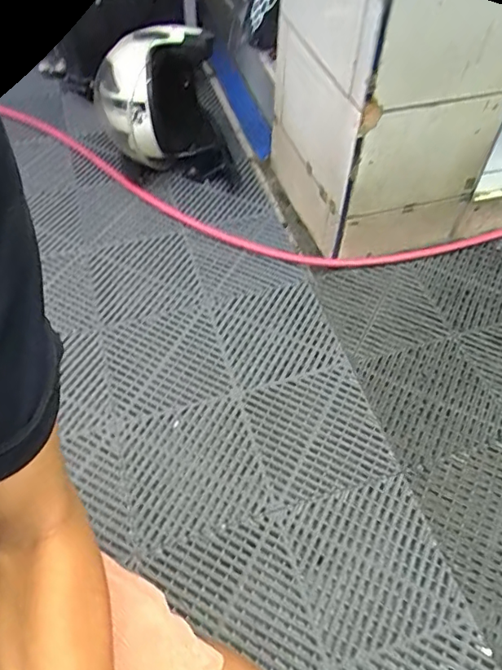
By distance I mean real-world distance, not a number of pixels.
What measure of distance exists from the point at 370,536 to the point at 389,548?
0.096 feet

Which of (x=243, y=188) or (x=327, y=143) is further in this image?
(x=243, y=188)

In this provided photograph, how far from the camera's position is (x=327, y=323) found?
2.990 feet

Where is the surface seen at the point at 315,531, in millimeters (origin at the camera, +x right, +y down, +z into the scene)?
(89, 271, 718)

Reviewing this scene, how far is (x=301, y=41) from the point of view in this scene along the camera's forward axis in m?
0.988

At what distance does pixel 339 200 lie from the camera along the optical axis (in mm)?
909

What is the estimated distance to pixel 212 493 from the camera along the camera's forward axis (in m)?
0.753

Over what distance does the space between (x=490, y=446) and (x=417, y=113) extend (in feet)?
1.732

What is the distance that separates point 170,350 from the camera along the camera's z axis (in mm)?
895

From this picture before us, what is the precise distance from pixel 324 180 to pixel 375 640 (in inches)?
28.63

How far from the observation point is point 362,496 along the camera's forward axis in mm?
743

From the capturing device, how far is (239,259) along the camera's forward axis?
101.2cm

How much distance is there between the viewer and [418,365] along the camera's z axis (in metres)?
0.875

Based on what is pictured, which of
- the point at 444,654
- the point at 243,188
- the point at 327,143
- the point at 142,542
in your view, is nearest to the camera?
the point at 444,654

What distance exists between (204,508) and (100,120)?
899 millimetres

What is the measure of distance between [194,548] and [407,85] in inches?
30.12

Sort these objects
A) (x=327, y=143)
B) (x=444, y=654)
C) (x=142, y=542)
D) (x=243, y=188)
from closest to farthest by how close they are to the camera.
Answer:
(x=444, y=654) < (x=142, y=542) < (x=327, y=143) < (x=243, y=188)

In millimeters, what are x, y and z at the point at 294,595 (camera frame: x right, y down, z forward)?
(56, 337, 675)

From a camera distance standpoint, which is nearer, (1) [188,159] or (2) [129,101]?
(2) [129,101]

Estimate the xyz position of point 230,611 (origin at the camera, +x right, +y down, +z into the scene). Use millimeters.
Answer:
(-27, 353, 666)

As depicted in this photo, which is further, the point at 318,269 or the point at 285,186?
the point at 285,186

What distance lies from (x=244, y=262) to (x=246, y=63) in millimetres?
751

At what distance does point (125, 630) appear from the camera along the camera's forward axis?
373 millimetres
